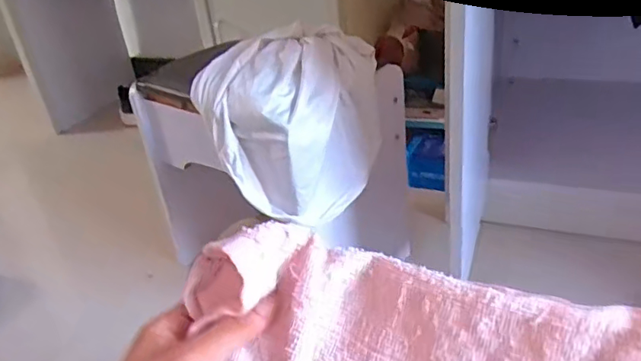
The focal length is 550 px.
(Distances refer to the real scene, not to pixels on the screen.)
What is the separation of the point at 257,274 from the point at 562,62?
53.29 inches

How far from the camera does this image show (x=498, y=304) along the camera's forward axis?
24.0 centimetres

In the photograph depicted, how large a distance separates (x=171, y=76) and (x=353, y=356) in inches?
28.02

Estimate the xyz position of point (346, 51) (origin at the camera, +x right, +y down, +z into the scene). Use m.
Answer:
(0.037, -0.180, 0.774)

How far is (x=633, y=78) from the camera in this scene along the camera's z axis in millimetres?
1371

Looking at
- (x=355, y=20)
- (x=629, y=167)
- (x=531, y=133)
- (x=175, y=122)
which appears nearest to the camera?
(x=175, y=122)

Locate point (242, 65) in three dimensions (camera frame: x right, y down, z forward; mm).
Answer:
(-106, -157, 754)

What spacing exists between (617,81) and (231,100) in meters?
1.093

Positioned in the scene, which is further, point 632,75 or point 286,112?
point 632,75

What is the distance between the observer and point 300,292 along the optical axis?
11.04 inches

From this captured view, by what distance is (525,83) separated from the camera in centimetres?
144.0

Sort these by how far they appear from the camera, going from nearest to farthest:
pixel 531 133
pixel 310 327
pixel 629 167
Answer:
pixel 310 327
pixel 629 167
pixel 531 133

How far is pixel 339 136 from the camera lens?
0.743 metres

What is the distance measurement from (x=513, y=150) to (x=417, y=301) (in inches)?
52.44

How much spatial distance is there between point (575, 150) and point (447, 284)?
53.07 inches

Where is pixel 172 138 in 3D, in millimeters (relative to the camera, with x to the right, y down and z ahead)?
(-256, -72, 958)

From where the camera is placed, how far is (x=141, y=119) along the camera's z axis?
0.910m

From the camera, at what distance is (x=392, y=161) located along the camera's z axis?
881mm

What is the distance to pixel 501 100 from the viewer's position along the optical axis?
145.4 cm

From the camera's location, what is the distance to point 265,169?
744 mm

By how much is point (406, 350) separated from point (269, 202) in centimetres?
50.9

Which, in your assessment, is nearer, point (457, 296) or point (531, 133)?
point (457, 296)

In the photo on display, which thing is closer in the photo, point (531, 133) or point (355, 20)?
point (355, 20)
